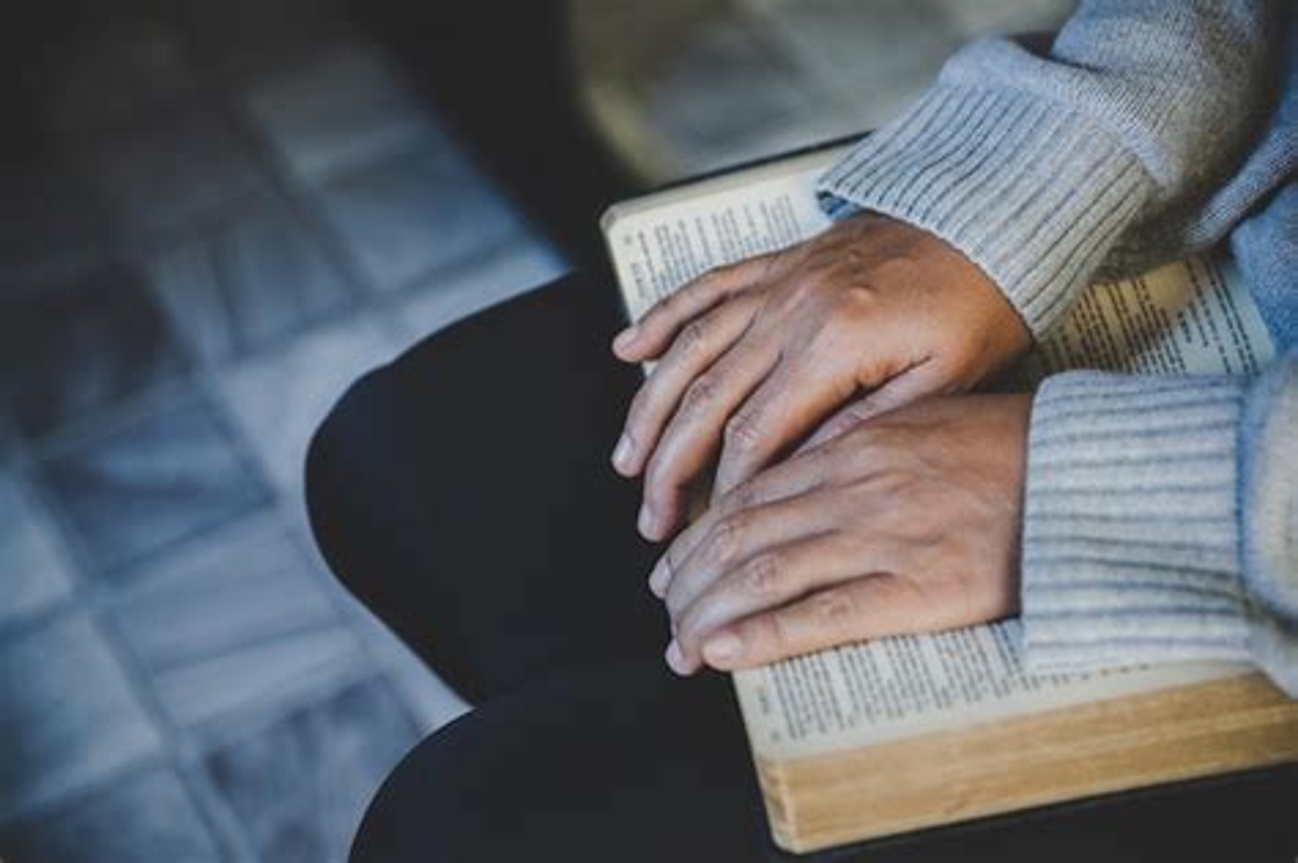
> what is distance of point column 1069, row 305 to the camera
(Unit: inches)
I'd say 33.4 inches.
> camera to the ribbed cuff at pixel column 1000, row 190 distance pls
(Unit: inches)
Approximately 33.1 inches.
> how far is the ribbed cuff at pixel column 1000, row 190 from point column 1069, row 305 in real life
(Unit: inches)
About 2.1 inches apart.
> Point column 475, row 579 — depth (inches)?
That's 37.6 inches.
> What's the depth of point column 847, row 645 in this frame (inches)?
30.6 inches from the camera.
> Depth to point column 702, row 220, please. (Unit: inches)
Estimated at 35.5 inches.
